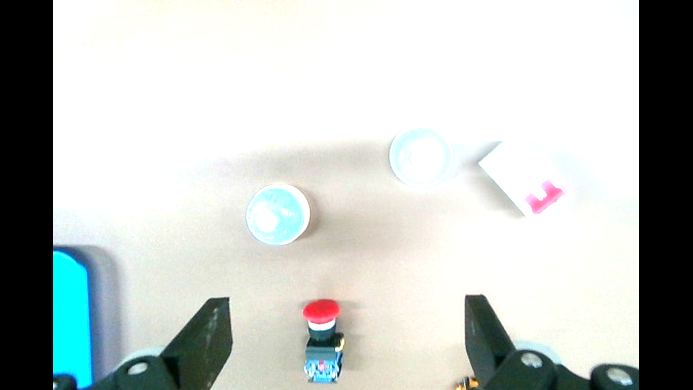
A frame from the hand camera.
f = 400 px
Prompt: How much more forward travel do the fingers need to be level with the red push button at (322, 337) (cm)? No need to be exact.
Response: approximately 23 cm

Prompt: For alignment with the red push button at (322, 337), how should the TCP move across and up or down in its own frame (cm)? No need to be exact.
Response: left 4 cm / down 15 cm

